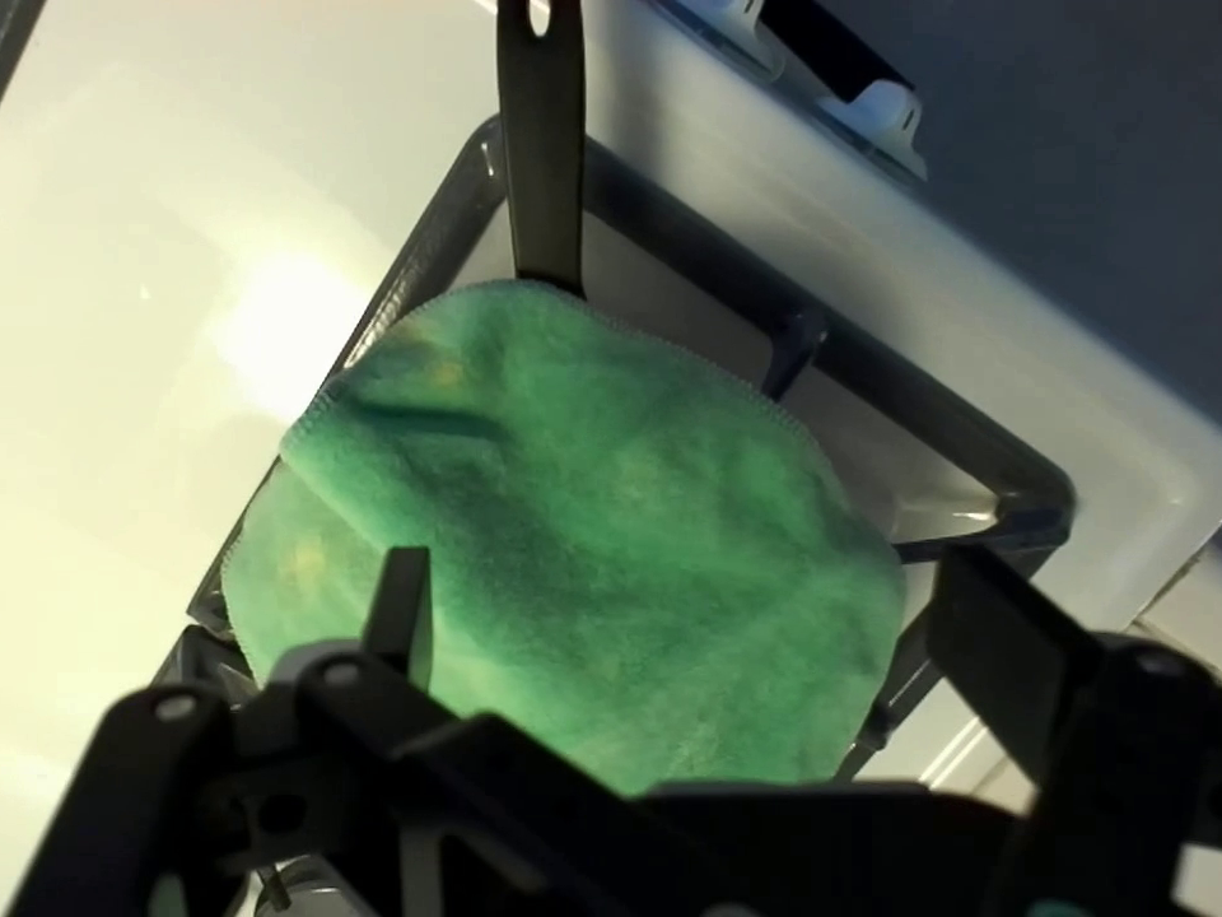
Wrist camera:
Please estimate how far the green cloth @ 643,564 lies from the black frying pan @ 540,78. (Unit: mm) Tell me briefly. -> I get 130 mm.
